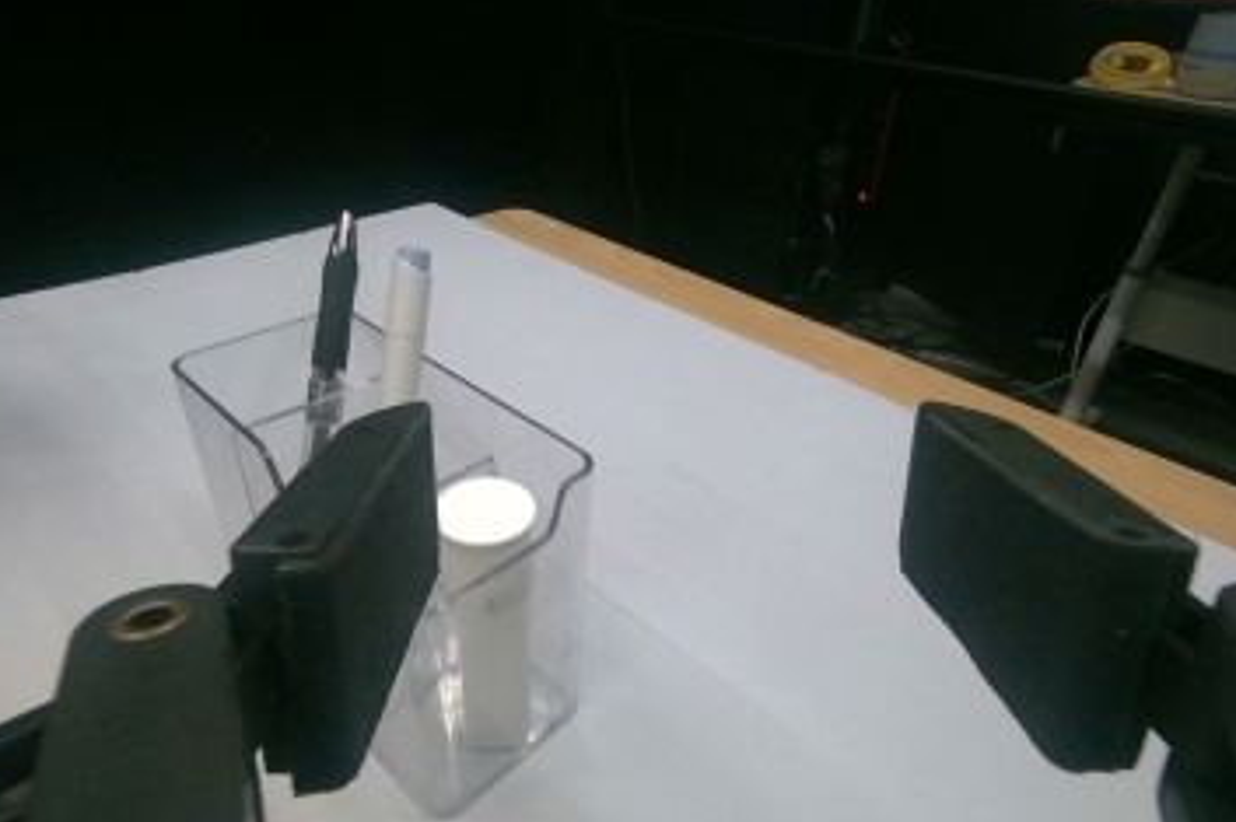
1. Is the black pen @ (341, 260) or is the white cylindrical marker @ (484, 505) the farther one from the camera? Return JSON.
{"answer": "black pen"}
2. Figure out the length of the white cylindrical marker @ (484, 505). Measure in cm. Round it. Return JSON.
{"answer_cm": 8}
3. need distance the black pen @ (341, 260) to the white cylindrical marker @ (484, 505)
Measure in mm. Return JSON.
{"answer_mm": 112}
